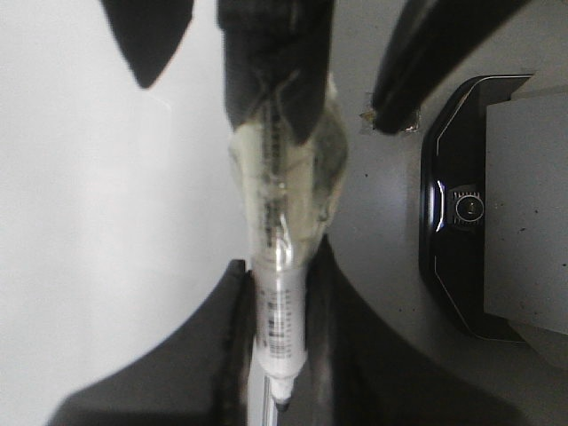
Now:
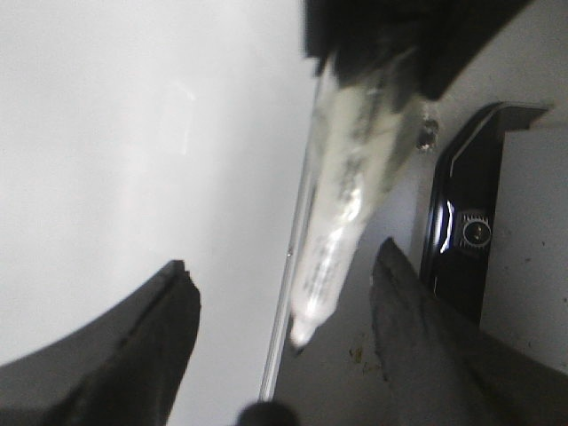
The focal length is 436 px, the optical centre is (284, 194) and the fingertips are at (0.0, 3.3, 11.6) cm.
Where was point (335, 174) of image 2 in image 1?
[259, 220]
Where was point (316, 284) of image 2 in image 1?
[275, 339]
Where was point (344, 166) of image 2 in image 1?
[265, 210]
